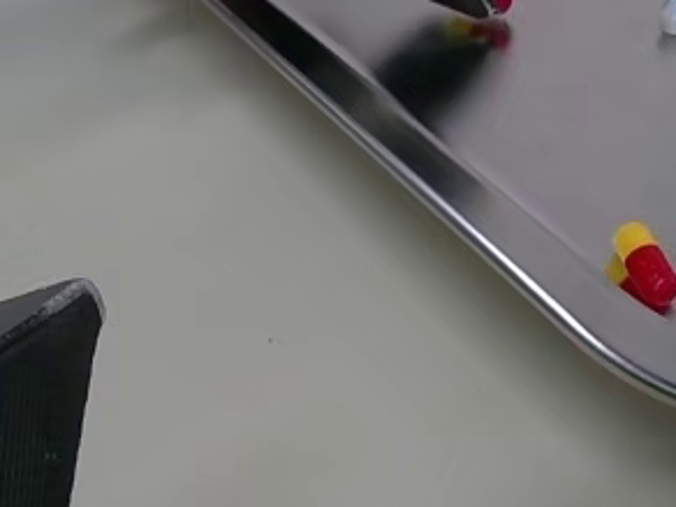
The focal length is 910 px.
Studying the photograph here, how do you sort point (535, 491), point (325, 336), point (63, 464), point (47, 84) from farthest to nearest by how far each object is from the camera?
point (47, 84) > point (325, 336) > point (535, 491) > point (63, 464)

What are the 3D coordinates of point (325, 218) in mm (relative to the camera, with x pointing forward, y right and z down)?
(200, -3, -7)

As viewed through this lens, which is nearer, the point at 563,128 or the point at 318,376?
the point at 318,376

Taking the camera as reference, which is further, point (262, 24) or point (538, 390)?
point (262, 24)

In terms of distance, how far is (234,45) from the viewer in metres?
0.25

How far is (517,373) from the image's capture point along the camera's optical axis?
16.7cm

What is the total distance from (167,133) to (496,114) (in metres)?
0.08

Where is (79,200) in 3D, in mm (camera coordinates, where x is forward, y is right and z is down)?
(214, -61, -12)

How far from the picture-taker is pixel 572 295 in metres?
0.15

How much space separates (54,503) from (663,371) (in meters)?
0.09

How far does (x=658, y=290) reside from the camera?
0.539ft

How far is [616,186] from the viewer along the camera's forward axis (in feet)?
0.63

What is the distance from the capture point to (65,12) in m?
0.27

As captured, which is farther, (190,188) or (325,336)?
(190,188)

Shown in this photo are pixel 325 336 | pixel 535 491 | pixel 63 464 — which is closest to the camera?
pixel 63 464

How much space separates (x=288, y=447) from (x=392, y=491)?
0.068 ft

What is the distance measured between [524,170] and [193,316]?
78mm

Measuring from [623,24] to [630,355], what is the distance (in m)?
0.13

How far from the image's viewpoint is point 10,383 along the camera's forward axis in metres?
0.07

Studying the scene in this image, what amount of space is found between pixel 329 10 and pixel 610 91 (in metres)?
0.08

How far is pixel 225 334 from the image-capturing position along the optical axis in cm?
18.2

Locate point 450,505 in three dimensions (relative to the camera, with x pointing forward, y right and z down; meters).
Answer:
(0.151, 0.019, 0.042)

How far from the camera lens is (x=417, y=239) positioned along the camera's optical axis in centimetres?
19.2
